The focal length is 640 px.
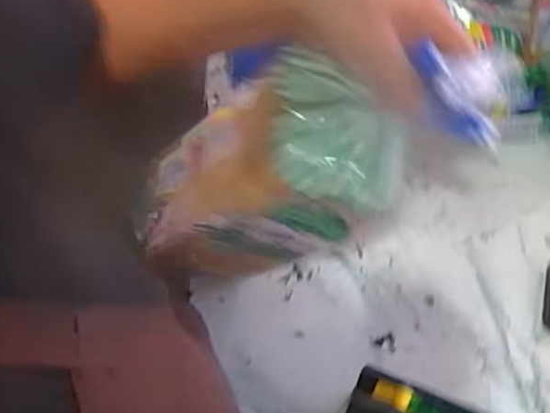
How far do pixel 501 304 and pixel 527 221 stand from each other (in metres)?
0.10

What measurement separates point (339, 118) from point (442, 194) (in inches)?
11.36

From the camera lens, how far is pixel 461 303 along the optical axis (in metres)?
0.63

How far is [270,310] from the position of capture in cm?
64.3

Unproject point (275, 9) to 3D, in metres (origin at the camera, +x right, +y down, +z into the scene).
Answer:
(0.001, -0.127, 0.417)

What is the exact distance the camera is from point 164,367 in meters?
0.31

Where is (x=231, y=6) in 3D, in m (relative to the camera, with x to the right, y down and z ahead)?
(-0.028, -0.131, 0.425)

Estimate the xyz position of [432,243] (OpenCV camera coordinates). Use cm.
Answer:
(16.6, 3.9, 65.4)

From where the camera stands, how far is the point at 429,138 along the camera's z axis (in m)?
0.68

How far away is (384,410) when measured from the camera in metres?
0.59

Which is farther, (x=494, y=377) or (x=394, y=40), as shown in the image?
(x=494, y=377)

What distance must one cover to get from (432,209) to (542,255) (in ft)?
0.41

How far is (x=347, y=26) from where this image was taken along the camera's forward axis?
403mm

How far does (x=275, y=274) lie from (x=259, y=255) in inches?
3.79

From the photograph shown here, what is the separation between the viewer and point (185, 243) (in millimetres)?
542

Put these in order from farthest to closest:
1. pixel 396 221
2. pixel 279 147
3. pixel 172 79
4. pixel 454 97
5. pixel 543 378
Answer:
pixel 396 221 → pixel 543 378 → pixel 172 79 → pixel 279 147 → pixel 454 97

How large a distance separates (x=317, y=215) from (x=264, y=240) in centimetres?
7.2

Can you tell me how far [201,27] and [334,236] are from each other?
0.608 ft

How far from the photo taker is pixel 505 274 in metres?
0.64

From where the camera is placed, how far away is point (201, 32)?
0.44 meters

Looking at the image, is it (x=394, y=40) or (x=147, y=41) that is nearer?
(x=394, y=40)

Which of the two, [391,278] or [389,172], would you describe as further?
[391,278]

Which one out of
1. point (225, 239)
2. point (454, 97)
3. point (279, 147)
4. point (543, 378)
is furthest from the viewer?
point (543, 378)
